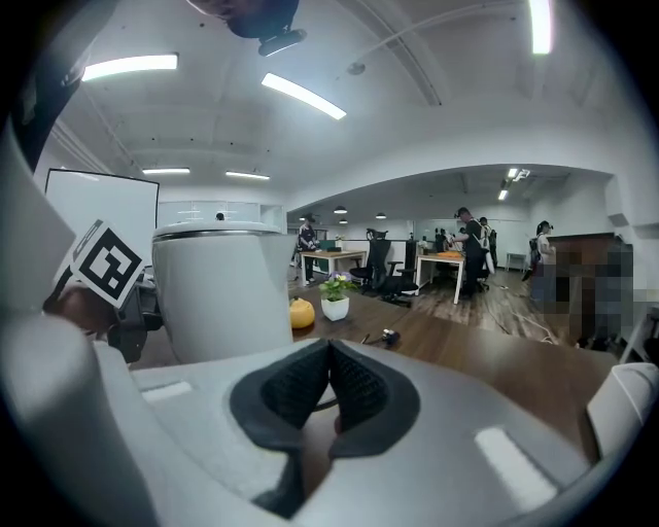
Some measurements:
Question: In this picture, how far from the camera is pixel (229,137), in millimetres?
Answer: I'd estimate 2875 mm.

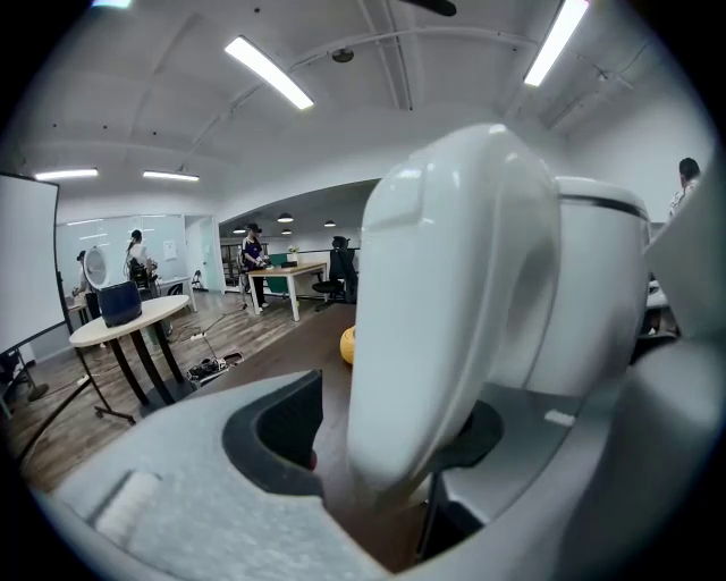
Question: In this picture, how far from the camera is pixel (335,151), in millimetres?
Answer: I'd estimate 2692 mm.

